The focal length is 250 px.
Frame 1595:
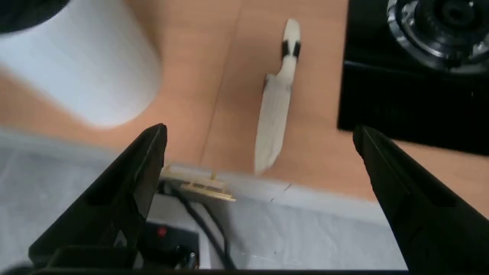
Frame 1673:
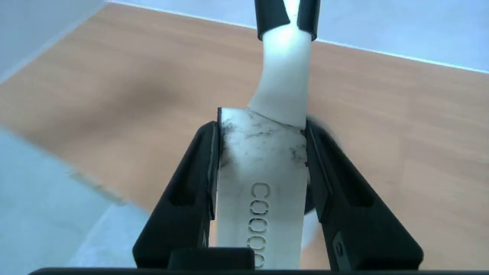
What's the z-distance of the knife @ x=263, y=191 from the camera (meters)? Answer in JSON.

{"value_m": 0.138}

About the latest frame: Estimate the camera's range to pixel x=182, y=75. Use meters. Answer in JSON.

{"value_m": 0.694}

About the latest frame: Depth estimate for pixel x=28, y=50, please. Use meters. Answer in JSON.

{"value_m": 0.799}

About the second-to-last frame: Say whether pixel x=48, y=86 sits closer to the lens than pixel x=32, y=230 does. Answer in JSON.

{"value": true}

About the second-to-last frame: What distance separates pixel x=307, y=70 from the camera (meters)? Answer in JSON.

{"value_m": 0.420}

